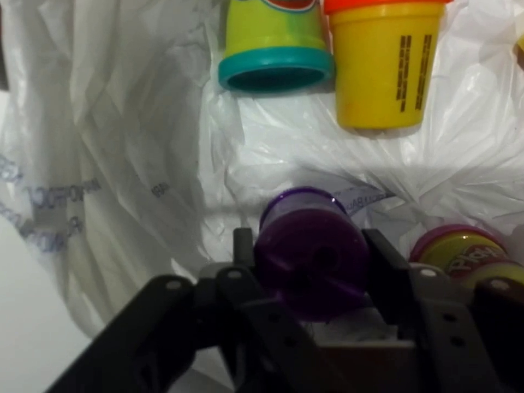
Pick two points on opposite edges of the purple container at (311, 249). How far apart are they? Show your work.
Real span ≈ 4.2 cm
Edges: (255, 254), (368, 254)
Span in pixels = 368 - 255 = 113 px
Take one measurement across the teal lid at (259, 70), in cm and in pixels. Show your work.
Real span ≈ 4.8 cm
Edges: (218, 73), (333, 66)
Span in pixels = √((333 - 218)² + (73 - 66)²) = 115 px
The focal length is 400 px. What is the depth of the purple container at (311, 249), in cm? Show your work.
Distance = focal length · real span / span in pixels = 400 · 4.2 / 113 = 14.9 cm
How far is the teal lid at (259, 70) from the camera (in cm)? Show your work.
Distance = focal length · real span / span in pixels = 400 · 4.8 / 115 = 16.7 cm
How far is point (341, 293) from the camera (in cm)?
14.8
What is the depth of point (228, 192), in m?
0.207
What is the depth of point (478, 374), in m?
0.077
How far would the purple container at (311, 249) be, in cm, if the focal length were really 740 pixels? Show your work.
Distance = focal length · real span / span in pixels = 740 · 4.2 / 113 = 27.5 cm
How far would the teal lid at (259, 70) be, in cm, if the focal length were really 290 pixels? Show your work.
Distance = focal length · real span / span in pixels = 290 · 4.8 / 115 = 12.1 cm
